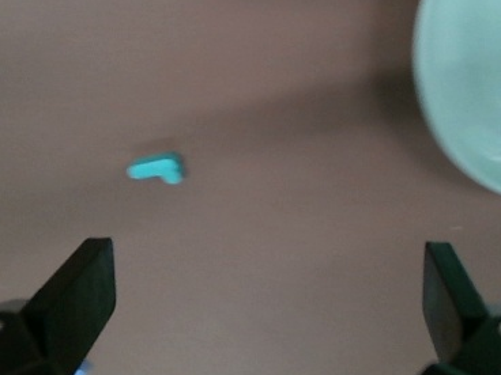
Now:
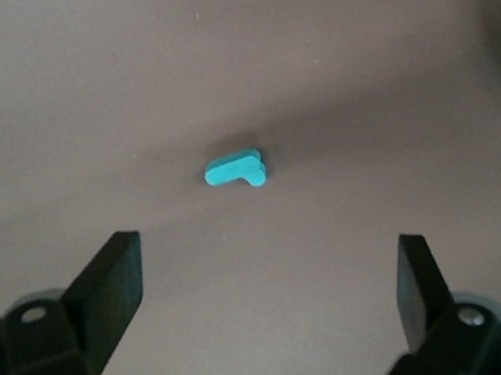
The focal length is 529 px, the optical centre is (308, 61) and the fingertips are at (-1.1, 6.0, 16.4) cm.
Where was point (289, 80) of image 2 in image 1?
[207, 100]
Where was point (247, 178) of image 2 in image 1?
[163, 177]
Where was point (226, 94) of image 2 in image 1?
[153, 105]
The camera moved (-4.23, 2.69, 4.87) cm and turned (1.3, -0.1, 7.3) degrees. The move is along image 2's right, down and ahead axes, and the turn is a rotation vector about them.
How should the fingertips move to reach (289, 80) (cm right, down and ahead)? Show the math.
Same point in image 1: (207, 100)
Lens distortion: small
Corrected for the turn = (207, 100) rotated by (-1.3, 0.1, -7.3) degrees = (214, 125)
Disparity in x = 214 - 289 = -75 px
Pixels from centre = 214 - 308 = -94 px
Depth = (focal length × move right - pixels from centre × move ahead) / disparity = (529 × (-4.23) - (-94) × 4.87) / (-75) = (-2237.67 - (-457.78)) / (-75) = -1779.89 / (-75) = 23.7 cm
Right of the camera = (x - centre x) × depth / focal length = (289 - 308) × 23.7 / 529 = -0.9 cm
Down from the camera = (y - centre y) × depth / focal length = (80 - 61) × 23.7 / 529 = 0.9 cm
From the fingertips = (right, down, depth) - fingertips = (-0.9, 0.9, 23.7) - (-1.1, 6.0, 16.4) = (0.2, -5.1, 7.3) cm
Would the fingertips close on that exact spot? no
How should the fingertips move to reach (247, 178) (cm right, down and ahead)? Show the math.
Same point in image 1: (163, 177)
Lens distortion: small
Corrected for the turn = (163, 177) rotated by (-1.3, 0.1, -7.3) degrees = (180, 207)
Disparity in x = 180 - 247 = -67 px
Pixels from centre = 180 - 308 = -128 px
Depth = (focal length × move right - pixels from centre × move ahead) / disparity = (529 × (-4.23) - (-128) × 4.87) / (-67) = (-2237.67 - (-623.36)) / (-67) = -1614.31 / (-67) = 24.1 cm
Right of the camera = (x - centre x) × depth / focal length = (247 - 308) × 24.1 / 529 = -2.8 cm
Down from the camera = (y - centre y) × depth / focal length = (178 - 61) × 24.1 / 529 = 5.3 cm
From the fingertips = (right, down, depth) - fingertips = (-2.8, 5.3, 24.1) - (-1.1, 6.0, 16.4) = (-1.7, -0.7, 7.7) cm
Would the fingertips close on that exact spot? no
